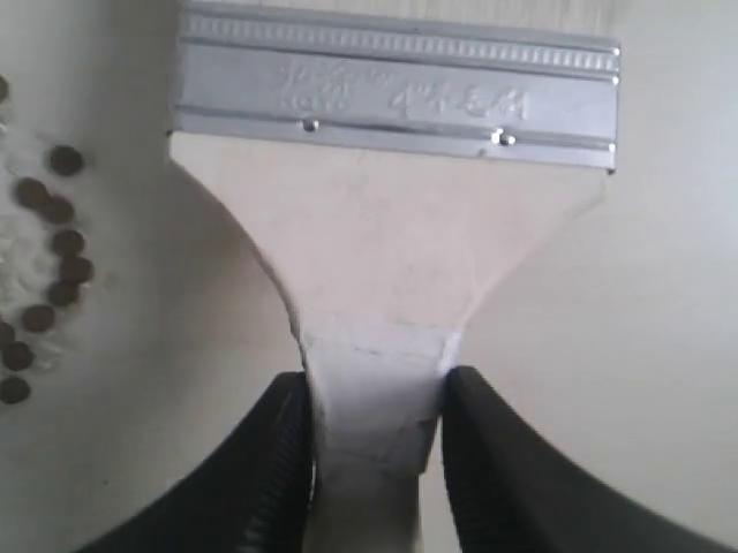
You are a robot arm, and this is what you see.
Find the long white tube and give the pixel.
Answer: Not in this picture.
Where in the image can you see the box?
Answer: Not visible.
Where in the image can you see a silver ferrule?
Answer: (392, 99)
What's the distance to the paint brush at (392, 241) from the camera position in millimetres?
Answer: About 97 mm.
